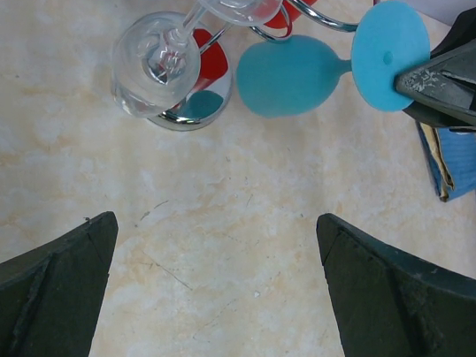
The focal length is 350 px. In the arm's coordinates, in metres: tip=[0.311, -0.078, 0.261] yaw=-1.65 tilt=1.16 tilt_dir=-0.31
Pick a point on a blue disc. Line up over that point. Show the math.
Blue disc: at (390, 44)
Where the gripper would land: (111, 244)
Gap right in the picture ≈ 0.133 m
Gap up in the picture ≈ 0.129 m
Picture right, in the arm's axes = (cos(yaw), sin(yaw)) = (cos(-1.65), sin(-1.65)) = (-0.079, -0.997)
Picture up, in the arm's axes = (-sin(yaw), cos(yaw)) = (0.997, -0.079)
Move = gap right × picture right + gap up × picture up = 0.133 × (-0.079, -0.997) + 0.129 × (0.997, -0.079) = (0.118, -0.143) m
New position = tip + move = (0.311, -0.078) + (0.118, -0.143) = (0.429, -0.221) m
Distance to move = √(0.118² + (-0.143)²) = 0.185 m
Already lined up (within 0.02 m)? 0.185 ≥ 0.02, so no
